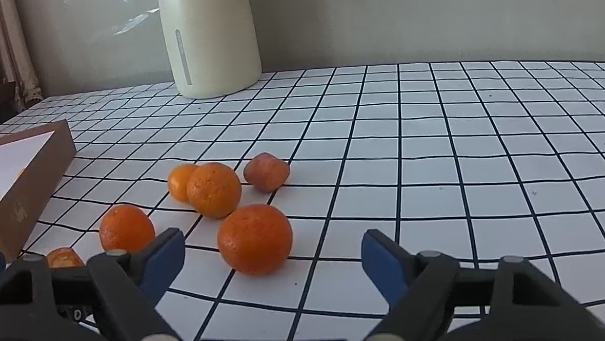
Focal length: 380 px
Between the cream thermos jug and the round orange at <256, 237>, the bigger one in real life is the cream thermos jug.
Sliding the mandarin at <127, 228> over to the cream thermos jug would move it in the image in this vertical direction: up.
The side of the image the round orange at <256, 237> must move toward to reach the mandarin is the left.
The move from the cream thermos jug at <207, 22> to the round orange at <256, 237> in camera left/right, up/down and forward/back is 0.081 metres right, 0.215 metres down and 0.286 metres back.
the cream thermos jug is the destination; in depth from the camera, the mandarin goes farther
